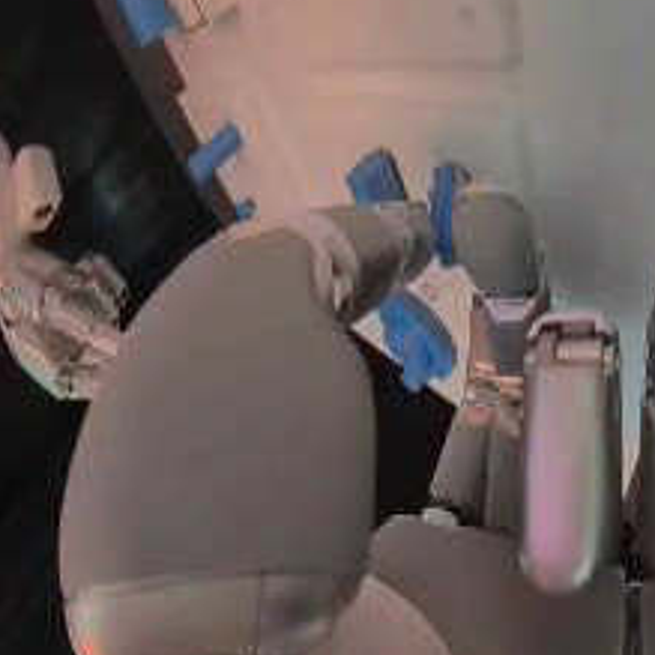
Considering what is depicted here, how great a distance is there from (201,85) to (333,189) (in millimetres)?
148

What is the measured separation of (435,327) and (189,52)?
0.780 ft

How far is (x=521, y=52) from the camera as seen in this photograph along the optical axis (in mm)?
86

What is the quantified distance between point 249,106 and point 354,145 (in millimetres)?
97

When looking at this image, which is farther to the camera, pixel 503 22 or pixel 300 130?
pixel 300 130

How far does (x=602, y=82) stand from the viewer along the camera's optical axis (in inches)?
2.88

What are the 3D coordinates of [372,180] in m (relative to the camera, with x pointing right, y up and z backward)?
(0.016, 0.045, -0.150)

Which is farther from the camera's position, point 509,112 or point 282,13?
point 282,13

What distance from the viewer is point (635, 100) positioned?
69mm

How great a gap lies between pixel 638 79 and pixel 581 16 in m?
0.02

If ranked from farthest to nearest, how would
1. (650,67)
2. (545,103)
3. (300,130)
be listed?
(300,130) > (545,103) > (650,67)

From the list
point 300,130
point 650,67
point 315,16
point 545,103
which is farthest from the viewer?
point 300,130

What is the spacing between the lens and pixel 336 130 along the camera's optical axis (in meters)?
0.18

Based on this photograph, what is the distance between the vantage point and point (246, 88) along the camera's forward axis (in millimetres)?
225

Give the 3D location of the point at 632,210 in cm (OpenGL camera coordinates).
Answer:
(8.0, 2.5, -8.6)

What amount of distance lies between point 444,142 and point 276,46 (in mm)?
95

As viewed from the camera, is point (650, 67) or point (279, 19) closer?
point (650, 67)

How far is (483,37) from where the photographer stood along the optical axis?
87mm

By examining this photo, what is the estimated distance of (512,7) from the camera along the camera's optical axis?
0.261ft

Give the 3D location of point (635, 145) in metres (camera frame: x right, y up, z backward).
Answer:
(0.074, 0.035, -0.075)

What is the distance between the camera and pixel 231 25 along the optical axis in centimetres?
19.7

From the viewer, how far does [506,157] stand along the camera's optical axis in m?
0.11

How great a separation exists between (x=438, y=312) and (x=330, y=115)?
10.3cm
